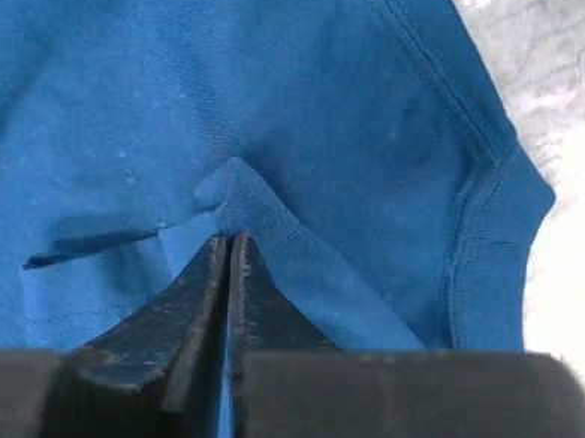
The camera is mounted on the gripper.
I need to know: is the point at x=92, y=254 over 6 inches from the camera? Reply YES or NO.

YES

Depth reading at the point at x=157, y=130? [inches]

Approximately 7 inches.

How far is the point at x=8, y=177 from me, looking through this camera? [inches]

I'd say 7 inches.

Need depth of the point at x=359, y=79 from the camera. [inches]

About 7 inches.

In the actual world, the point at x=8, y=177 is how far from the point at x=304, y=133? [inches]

The distance is about 4 inches.

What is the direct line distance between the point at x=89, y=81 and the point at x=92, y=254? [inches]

The distance is about 2 inches.

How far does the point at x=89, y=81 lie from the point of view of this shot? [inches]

About 7 inches.

